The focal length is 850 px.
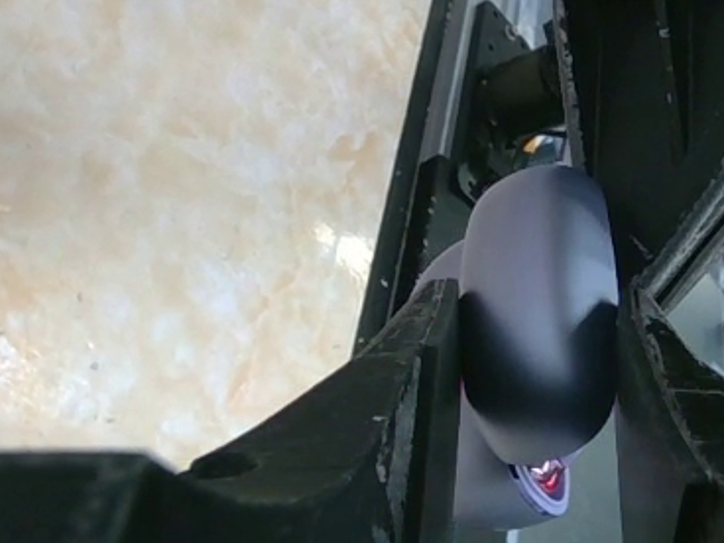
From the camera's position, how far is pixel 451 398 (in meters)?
0.120

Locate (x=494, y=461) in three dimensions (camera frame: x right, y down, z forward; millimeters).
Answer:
(24, 34, 155)

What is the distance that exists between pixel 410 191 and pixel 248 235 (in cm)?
15.3

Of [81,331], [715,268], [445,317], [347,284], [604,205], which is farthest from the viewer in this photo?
[715,268]

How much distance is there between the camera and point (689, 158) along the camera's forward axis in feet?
0.516

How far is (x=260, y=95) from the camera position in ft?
1.579

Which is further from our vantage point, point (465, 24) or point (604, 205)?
point (465, 24)

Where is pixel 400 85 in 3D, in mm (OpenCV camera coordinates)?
(27, -127, 581)

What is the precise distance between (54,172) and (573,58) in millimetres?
268

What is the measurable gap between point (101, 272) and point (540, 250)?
282mm

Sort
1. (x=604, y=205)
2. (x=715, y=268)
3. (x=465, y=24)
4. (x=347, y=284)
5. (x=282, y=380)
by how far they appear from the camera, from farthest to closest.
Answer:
(x=715, y=268) → (x=465, y=24) → (x=347, y=284) → (x=282, y=380) → (x=604, y=205)

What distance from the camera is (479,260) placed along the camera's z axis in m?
0.146

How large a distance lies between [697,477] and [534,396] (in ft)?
0.210

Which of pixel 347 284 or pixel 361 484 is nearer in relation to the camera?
pixel 361 484

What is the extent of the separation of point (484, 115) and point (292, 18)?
0.587 ft

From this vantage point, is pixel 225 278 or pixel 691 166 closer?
pixel 691 166

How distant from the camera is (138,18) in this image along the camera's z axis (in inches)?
16.95

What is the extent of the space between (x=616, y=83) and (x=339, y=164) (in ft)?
1.156

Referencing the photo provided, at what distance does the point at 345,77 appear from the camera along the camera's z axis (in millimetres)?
538

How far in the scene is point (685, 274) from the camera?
16.4cm

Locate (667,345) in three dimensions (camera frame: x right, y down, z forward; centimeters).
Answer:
(4.1, 1.0, 11.0)

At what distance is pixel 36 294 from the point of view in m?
0.364

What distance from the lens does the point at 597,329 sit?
0.136m
